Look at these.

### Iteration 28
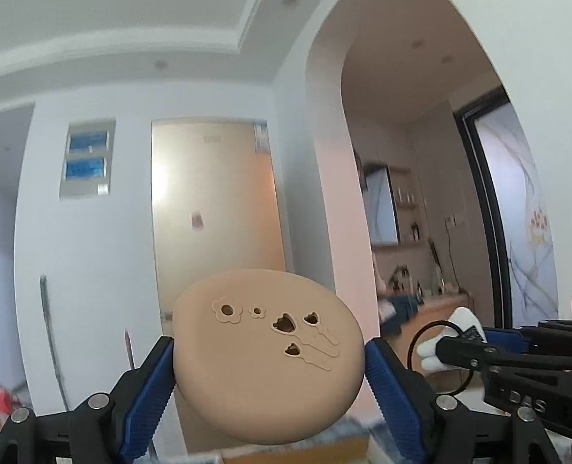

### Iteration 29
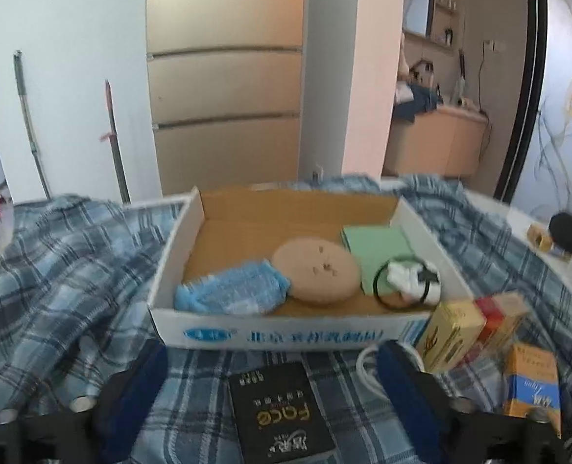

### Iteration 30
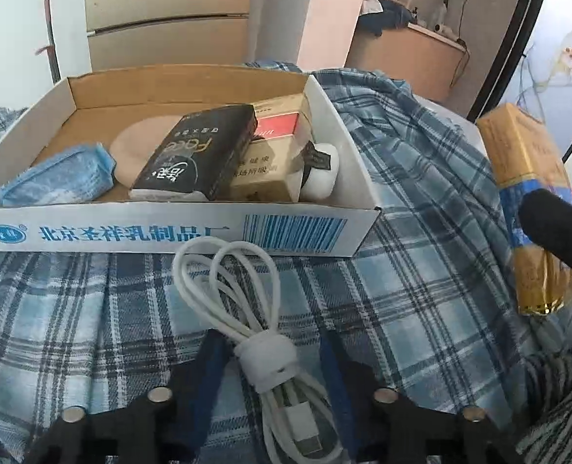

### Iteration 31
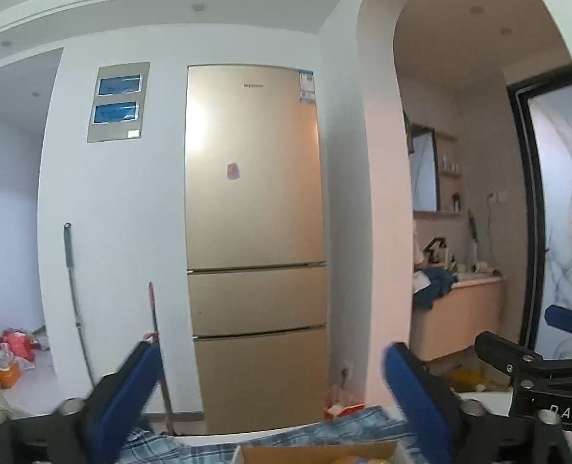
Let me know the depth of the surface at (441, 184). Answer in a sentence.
That's 195 centimeters.
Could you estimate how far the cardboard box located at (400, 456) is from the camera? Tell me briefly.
About 31 centimeters.
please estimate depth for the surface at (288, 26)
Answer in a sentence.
It's about 167 centimeters away.
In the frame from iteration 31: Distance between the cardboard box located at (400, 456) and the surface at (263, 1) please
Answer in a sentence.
The distance is about 205 centimeters.
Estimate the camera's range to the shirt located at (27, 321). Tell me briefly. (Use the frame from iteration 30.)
10 centimeters or so.
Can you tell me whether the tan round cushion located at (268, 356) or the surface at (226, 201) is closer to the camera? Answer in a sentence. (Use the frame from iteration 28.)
The tan round cushion located at (268, 356) is closer to the camera.
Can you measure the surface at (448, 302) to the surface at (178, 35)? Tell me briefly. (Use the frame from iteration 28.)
234 centimeters
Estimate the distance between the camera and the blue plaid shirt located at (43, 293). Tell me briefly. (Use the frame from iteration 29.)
20 centimeters.
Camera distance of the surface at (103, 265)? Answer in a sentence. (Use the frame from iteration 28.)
It's roughly 140 centimeters from the lens.
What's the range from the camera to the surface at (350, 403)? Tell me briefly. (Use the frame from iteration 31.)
Looks like 132 centimeters.
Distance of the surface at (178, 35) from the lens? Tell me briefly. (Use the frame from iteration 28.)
About 152 centimeters.
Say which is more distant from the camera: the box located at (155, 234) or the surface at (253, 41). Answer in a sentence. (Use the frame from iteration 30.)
The farther one is the surface at (253, 41).
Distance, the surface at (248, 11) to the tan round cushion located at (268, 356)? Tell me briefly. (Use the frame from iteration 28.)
approx 188 centimeters
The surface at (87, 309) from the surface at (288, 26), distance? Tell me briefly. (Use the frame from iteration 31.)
approx 213 centimeters
